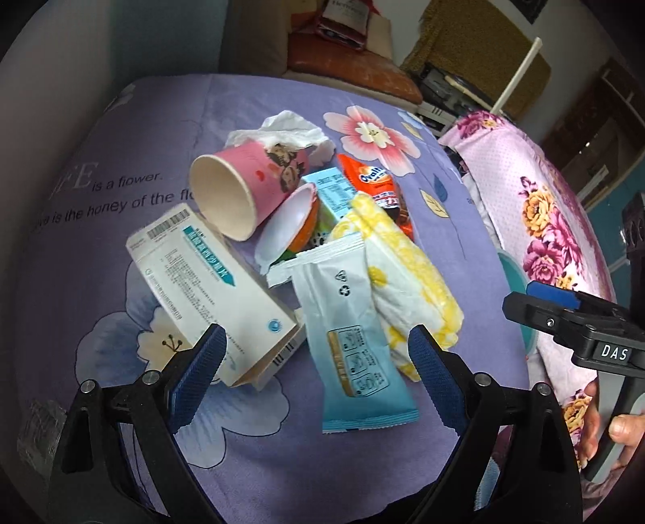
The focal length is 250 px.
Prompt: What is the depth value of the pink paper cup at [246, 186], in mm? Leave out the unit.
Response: 147

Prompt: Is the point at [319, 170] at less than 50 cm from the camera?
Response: yes

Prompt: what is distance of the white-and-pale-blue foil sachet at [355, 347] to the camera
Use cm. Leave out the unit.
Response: 14.3

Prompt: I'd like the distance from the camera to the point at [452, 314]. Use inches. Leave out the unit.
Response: 6.6

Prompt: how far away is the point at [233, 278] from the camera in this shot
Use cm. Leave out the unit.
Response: 16.0

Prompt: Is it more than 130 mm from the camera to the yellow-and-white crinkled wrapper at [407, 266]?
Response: yes

